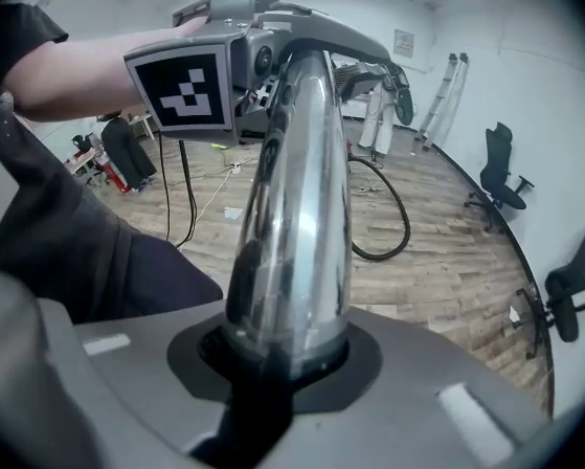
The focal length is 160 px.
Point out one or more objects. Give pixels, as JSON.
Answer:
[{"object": "ladder", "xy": [445, 98]}]

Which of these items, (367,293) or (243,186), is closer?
(367,293)

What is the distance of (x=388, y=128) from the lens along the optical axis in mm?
1675

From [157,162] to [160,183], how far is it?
855 mm

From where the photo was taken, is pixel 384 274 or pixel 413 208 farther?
pixel 413 208

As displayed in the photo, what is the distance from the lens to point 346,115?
10.367 feet

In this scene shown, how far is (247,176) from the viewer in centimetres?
166.5

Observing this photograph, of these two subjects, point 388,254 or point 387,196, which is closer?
point 388,254

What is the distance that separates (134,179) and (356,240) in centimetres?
266.4

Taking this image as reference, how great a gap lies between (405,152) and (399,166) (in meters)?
0.703

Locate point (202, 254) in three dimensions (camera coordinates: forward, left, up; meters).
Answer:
(1.055, 0.659, -0.161)

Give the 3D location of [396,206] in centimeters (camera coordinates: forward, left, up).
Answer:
(136.4, -99.5, 24.7)

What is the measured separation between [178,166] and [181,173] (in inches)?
10.64

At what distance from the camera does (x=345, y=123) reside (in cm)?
298.6

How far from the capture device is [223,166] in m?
1.823

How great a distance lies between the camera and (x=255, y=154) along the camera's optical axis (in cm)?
202.1

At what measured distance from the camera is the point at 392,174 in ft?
5.614

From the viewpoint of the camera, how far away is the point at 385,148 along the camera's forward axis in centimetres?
186.9
